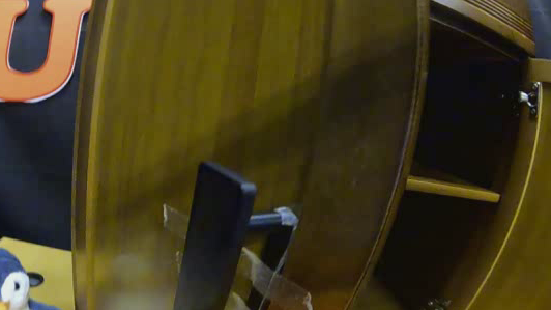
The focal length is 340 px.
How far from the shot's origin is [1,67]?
491 millimetres

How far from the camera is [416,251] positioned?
22.26 inches

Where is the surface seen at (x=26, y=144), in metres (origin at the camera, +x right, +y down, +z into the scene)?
(-0.515, -0.034, 0.551)

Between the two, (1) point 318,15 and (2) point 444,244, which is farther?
(2) point 444,244

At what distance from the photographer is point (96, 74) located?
248 mm

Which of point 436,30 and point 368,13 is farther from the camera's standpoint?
point 436,30

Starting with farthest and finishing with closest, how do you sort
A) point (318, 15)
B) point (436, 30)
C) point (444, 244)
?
point (444, 244) > point (436, 30) > point (318, 15)

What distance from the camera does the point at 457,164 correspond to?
0.502 m

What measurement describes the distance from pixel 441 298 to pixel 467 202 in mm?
175

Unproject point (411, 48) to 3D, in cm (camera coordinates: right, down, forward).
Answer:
(5.8, -4.9, 12.2)

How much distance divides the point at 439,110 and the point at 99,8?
565 mm

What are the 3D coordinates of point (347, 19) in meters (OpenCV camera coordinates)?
(0.035, -0.066, 0.133)

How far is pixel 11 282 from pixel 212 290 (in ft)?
0.995

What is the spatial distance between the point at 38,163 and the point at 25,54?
275 mm

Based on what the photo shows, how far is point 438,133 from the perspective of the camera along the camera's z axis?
561mm

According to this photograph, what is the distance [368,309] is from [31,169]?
74.7 centimetres

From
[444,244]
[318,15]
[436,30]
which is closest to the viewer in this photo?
[318,15]

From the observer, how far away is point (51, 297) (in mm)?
439

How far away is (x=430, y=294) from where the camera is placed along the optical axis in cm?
48.5

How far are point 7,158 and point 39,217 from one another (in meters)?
0.176

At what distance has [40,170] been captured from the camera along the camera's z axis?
57.7 centimetres

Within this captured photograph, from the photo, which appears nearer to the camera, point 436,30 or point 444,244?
point 436,30

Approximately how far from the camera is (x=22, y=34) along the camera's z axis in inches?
19.69
